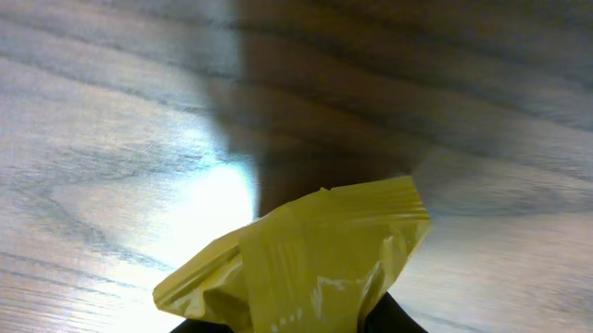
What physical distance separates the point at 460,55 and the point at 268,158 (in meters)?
0.050

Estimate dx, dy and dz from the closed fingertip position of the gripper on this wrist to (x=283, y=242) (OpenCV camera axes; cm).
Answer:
(-0.2, -1.8, -3.1)

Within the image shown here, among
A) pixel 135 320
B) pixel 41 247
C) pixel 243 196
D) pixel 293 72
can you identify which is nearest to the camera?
pixel 293 72

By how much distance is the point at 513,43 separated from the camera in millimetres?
58

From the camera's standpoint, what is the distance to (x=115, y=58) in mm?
68

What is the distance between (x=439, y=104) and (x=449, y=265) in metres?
0.059

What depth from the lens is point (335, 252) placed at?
0.208ft

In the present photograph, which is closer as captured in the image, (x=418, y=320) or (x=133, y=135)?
(x=133, y=135)

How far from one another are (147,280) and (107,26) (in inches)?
3.82

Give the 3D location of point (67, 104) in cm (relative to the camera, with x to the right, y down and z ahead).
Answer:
(-5.9, -1.6, 7.6)

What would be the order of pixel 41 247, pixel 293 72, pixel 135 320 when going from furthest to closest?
pixel 135 320 > pixel 41 247 > pixel 293 72

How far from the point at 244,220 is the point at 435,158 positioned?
0.191 feet

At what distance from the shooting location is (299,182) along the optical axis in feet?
0.274

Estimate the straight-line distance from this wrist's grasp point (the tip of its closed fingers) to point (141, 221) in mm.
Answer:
54

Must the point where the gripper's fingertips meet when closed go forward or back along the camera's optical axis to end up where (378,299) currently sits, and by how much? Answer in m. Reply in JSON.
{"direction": "back", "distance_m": 0.030}

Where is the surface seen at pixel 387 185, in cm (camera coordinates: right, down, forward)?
(2.3, 0.5, 7.7)

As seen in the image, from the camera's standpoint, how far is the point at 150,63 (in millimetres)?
68

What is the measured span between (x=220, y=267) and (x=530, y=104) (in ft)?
0.254

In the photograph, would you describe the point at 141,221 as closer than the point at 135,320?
Yes

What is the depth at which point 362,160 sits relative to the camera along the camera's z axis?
0.253 feet

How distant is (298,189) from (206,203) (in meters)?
0.030

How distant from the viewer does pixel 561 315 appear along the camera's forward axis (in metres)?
0.109

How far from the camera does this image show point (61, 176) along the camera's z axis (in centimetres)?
9.1

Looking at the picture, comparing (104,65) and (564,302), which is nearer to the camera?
(104,65)

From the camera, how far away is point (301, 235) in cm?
6.4

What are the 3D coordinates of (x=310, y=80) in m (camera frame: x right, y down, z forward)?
(0.003, -0.019, 0.066)

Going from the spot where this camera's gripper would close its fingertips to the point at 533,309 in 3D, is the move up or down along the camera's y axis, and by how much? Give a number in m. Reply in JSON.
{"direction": "down", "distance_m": 0.018}
